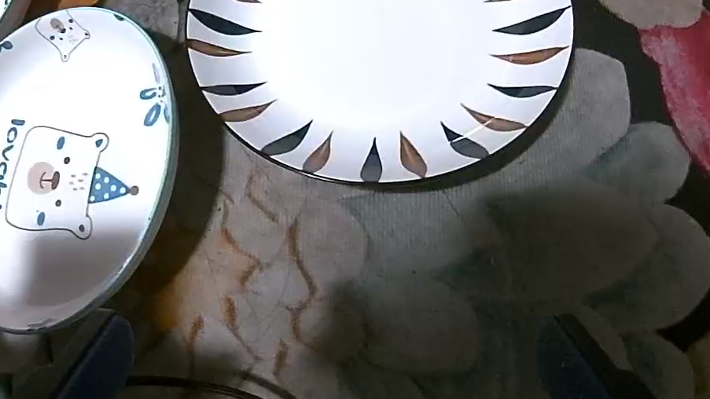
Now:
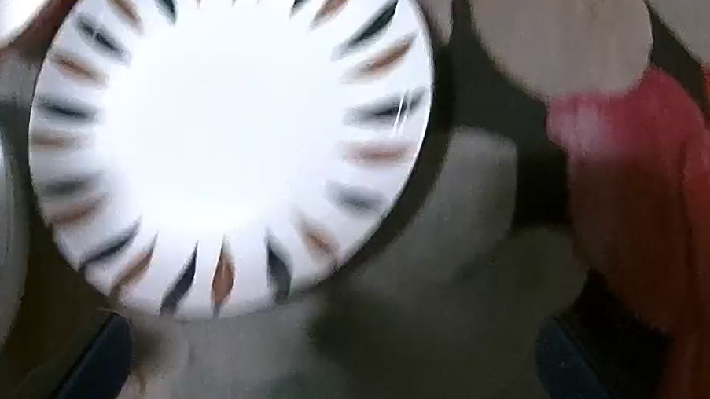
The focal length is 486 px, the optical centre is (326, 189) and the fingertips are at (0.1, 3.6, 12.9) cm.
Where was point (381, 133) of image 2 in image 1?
[531, 42]
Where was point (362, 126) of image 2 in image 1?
[511, 38]
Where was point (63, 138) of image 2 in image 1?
[221, 49]
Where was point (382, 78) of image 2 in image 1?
[523, 3]
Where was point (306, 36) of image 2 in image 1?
out of view
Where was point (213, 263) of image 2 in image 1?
[395, 150]
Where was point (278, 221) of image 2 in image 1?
[451, 112]
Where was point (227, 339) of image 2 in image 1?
[406, 225]
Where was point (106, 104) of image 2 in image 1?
[260, 22]
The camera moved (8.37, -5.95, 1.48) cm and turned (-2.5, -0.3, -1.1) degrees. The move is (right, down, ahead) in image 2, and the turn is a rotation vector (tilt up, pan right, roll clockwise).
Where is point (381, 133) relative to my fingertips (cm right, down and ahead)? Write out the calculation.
Same point in image 1: (531, 42)
Lens distortion: too large to triangulate
Depth ≈ 20.4 cm
Right of the camera = (x − centre x) × depth ÷ focal length = (381 − 326) × 20.4 ÷ 486 = 2.3 cm
Down from the camera = (y − centre y) × depth ÷ focal length = (133 − 189) × 20.4 ÷ 486 = -2.4 cm
Offset = (right, down, depth) − fingertips = (2.3, -2.4, 20.4) − (0.1, 3.6, 12.9) = (2.2, -6.0, 7.5) cm
Between the fingers? no
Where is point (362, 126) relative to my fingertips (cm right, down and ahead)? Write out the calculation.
Same point in image 1: (511, 38)
Lens distortion: too large to triangulate
Depth ≈ 21.2 cm
Right of the camera = (x − centre x) × depth ÷ focal length = (362 − 326) × 21.2 ÷ 486 = 1.6 cm
Down from the camera = (y − centre y) × depth ÷ focal length = (126 − 189) × 21.2 ÷ 486 = -2.7 cm
Offset = (right, down, depth) − fingertips = (1.6, -2.7, 21.2) − (0.1, 3.6, 12.9) = (1.5, -6.3, 8.3) cm
Between the fingers? no
